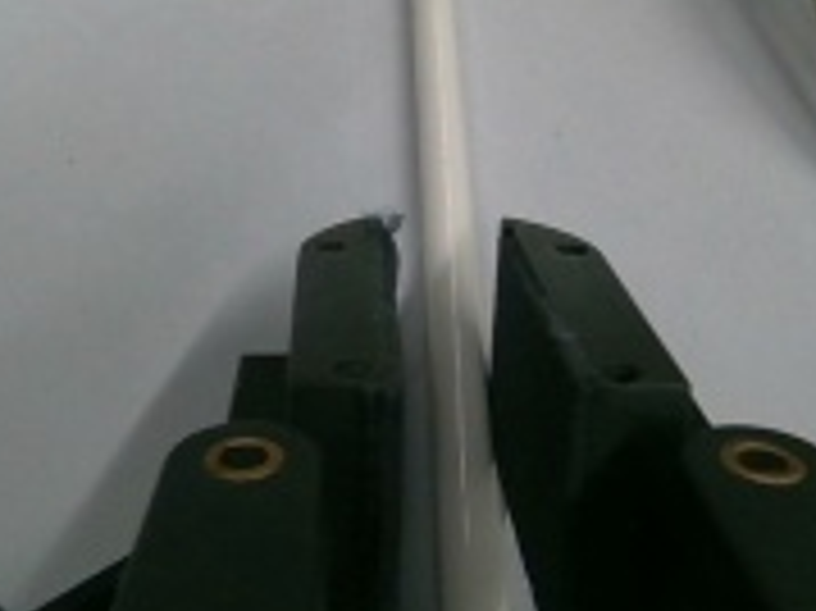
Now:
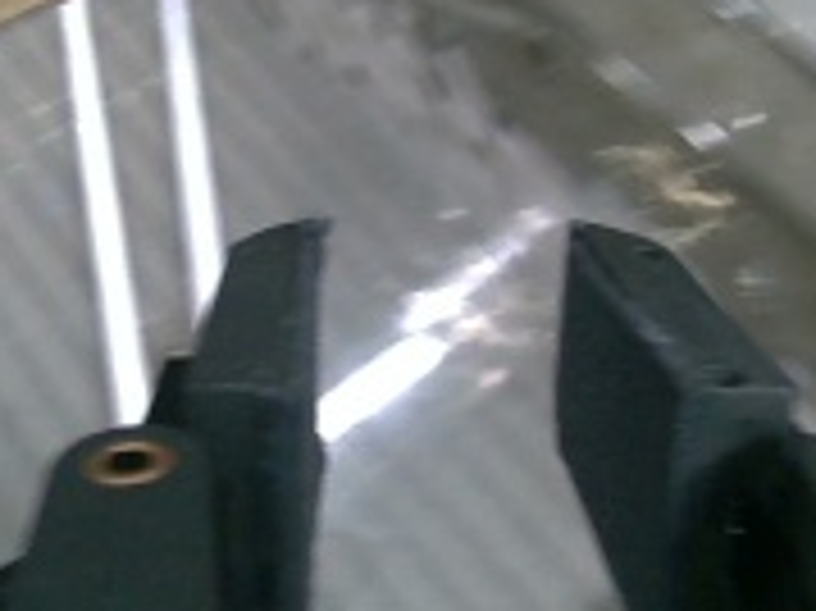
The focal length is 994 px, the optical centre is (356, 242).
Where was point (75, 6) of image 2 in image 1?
out of view
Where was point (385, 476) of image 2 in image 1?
out of view
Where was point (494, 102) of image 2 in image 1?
out of view
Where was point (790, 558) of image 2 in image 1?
on the gripper
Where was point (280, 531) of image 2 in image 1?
on the gripper
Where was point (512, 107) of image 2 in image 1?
out of view
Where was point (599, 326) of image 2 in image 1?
on the gripper
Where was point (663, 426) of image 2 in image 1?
on the gripper
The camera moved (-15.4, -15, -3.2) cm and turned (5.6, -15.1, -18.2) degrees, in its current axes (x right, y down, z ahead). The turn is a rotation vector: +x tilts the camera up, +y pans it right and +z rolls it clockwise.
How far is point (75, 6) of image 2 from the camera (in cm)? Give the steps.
Same point in image 1: out of view, so can't triangulate
Depth by eye ≈ 26.7 cm
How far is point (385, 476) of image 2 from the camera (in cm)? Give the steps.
Same point in image 1: out of view, so can't triangulate
Depth by eye ≈ 20.6 cm
